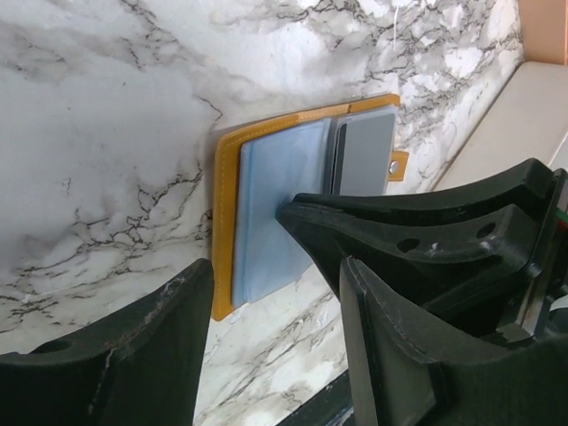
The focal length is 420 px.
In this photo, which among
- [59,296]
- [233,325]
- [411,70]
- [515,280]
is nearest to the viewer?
[515,280]

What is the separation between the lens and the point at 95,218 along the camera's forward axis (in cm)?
15.7

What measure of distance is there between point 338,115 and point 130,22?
0.415ft

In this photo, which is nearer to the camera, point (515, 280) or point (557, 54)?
point (515, 280)

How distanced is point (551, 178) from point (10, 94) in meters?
0.185

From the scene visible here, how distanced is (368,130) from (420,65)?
0.262 ft

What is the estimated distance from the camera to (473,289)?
145 mm

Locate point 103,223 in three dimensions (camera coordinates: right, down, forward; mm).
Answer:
(-69, 4, 160)

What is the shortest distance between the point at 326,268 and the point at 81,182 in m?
0.121

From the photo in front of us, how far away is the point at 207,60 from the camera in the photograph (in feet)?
0.548

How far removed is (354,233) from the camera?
0.186 meters

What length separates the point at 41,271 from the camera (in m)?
0.149

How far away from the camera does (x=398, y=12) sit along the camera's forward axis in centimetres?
25.0

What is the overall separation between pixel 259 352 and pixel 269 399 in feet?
0.192

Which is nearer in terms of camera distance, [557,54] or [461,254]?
[461,254]

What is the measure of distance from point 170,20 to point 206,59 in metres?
0.021

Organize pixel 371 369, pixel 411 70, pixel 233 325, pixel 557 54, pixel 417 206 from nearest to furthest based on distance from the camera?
1. pixel 371 369
2. pixel 417 206
3. pixel 233 325
4. pixel 411 70
5. pixel 557 54

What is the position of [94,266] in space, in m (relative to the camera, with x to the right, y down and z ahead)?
(-0.074, 0.021, 0.164)

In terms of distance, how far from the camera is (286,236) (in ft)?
0.780

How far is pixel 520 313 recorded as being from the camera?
0.411 ft

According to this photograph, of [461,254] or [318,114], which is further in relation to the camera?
[318,114]

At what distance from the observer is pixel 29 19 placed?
120mm

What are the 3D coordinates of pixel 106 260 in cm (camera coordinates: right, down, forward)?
(-7.0, 1.9, 16.6)
